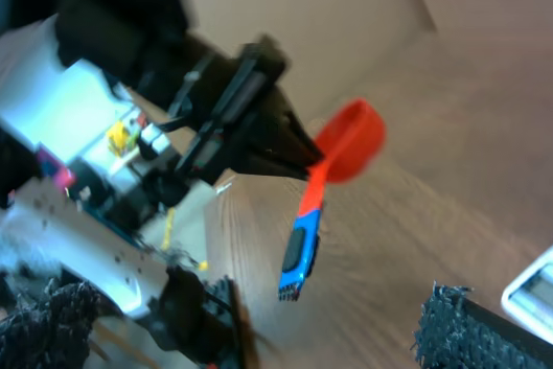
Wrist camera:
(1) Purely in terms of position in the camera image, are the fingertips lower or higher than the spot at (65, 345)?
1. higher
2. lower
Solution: 1. higher
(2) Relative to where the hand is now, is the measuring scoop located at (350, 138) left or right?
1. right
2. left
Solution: 1. right
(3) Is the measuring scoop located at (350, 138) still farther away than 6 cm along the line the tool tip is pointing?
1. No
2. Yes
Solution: 2. Yes
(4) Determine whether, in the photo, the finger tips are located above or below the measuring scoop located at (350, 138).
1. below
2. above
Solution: 1. below
